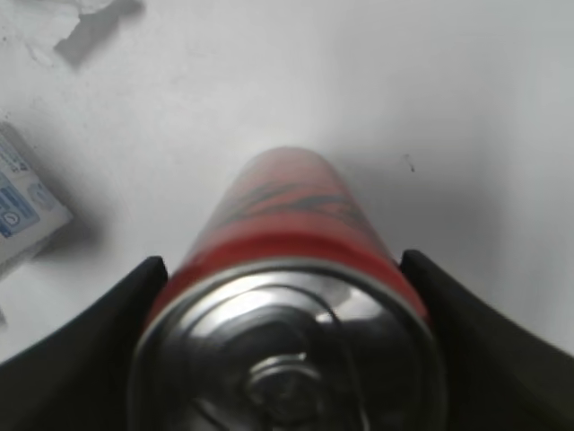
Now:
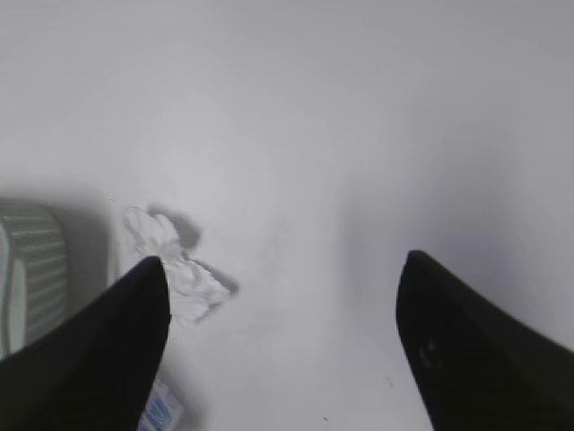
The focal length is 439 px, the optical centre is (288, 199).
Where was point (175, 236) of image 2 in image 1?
out of view
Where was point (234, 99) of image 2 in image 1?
out of view
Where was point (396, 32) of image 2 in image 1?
out of view
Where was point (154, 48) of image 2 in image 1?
out of view
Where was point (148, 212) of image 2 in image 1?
out of view
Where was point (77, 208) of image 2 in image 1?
out of view
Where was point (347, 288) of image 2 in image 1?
out of view
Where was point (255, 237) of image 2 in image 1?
out of view
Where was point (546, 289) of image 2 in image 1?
out of view
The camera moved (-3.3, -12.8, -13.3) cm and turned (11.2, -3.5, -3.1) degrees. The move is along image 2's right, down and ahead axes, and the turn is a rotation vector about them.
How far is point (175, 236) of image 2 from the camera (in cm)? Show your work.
Match in image 1: out of view, so can't triangulate
Estimated depth ≈ 34.1 cm
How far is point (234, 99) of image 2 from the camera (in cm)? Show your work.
Match in image 1: out of view, so can't triangulate
Estimated depth ≈ 34.2 cm
